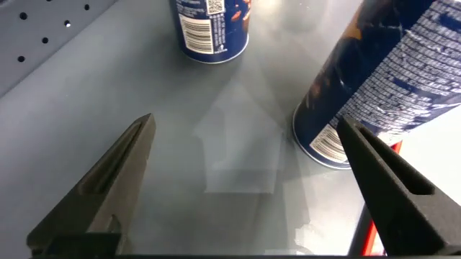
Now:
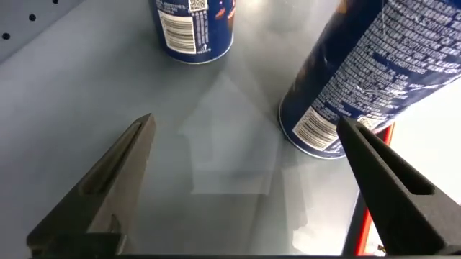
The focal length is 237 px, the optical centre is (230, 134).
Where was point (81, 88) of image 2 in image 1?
[108, 86]
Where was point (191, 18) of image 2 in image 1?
[209, 20]
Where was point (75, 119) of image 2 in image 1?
[103, 114]
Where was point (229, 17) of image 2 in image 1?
[244, 19]
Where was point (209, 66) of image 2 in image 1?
[225, 67]
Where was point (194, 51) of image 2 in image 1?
[211, 51]
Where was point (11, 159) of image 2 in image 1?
[49, 149]
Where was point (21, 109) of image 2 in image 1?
[57, 105]
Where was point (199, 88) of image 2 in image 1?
[215, 86]
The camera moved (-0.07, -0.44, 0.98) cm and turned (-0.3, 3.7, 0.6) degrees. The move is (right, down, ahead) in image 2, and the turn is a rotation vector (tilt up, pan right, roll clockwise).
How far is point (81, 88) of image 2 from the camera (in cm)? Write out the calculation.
Match in image 1: (108, 86)
Lens distortion: small
Corrected for the turn = (108, 86) rotated by (0.3, -3.7, -0.6) degrees = (87, 84)
Disparity in x = 87 - 81 = 6 px, too small to triangulate
Depth ≈ 17.6 cm
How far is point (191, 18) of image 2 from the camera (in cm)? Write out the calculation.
Match in image 1: (209, 20)
Lens distortion: small
Corrected for the turn = (209, 20) rotated by (0.3, -3.7, -0.6) degrees = (192, 18)
Disparity in x = 192 - 191 = 1 px, too small to triangulate
Depth ≈ 15.3 cm
